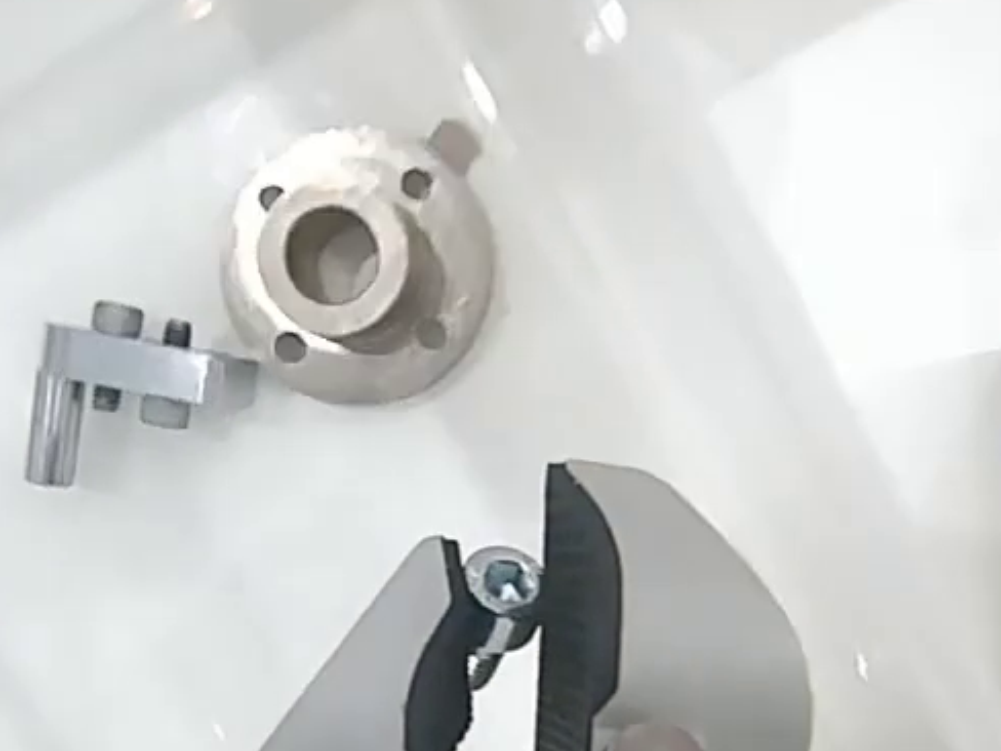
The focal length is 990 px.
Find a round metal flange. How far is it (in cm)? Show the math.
Pixel: (357, 257)
Edges: (358, 128), (358, 403)
Size in pixels = 403 − 128 = 275 px
Physical size ≈ 5.7 cm
Distance = focal length × physical size ÷ size in pixels = 990 × 5.7 ÷ 275 = 20.5 cm
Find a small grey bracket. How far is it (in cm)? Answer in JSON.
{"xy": [175, 378], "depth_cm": 20.0}
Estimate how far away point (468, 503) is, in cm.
22.0
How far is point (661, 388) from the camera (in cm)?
21.2
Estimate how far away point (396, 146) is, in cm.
20.4
